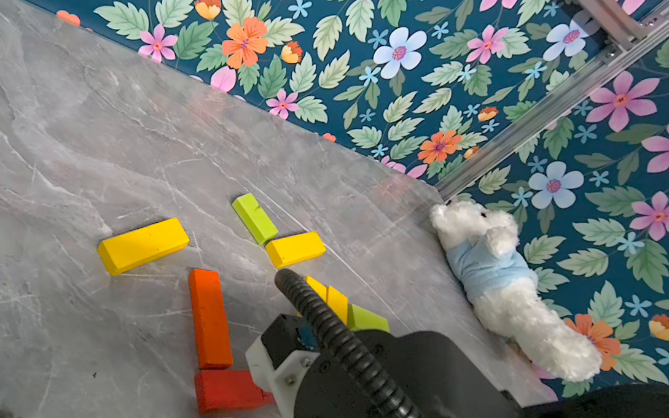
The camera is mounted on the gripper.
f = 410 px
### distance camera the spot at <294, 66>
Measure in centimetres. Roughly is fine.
Its depth is about 69 cm.

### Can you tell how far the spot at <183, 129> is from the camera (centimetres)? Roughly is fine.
Roughly 52 cm from the viewpoint.

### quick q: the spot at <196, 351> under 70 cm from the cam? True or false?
True

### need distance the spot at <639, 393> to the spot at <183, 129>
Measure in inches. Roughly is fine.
Approximately 19 in.

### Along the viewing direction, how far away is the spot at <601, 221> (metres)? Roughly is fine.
Maybe 0.87 m.

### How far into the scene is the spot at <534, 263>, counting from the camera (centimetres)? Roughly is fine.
About 94 cm from the camera.

